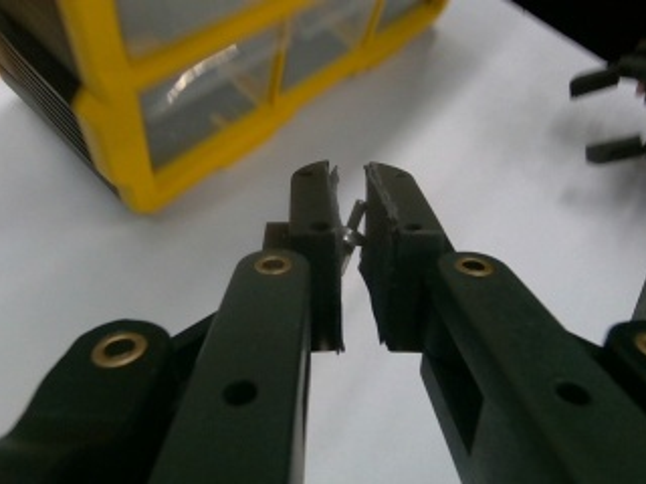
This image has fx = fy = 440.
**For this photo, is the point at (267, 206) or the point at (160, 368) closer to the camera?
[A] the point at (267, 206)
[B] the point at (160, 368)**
B

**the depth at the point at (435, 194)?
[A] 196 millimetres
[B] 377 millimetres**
B

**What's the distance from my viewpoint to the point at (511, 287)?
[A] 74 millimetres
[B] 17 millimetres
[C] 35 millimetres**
A

